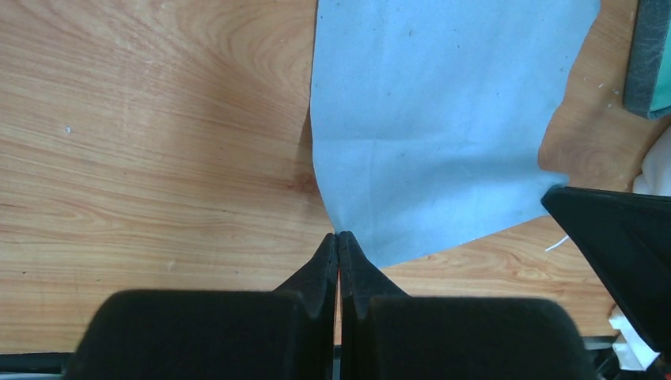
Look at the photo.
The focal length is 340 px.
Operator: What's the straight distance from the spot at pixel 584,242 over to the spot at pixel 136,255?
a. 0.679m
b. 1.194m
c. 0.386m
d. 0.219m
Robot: d
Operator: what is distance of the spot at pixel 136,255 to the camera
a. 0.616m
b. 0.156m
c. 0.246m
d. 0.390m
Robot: b
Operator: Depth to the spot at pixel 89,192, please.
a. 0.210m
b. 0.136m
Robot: b
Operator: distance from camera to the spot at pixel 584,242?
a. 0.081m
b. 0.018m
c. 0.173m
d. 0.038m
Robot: c
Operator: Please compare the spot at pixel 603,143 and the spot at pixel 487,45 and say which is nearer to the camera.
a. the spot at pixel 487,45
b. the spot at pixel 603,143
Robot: a
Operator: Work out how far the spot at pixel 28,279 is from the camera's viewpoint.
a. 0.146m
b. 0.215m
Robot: a
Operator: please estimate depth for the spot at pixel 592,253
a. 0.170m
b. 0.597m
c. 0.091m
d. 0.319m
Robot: a
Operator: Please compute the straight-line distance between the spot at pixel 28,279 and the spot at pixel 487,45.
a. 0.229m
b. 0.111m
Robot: a
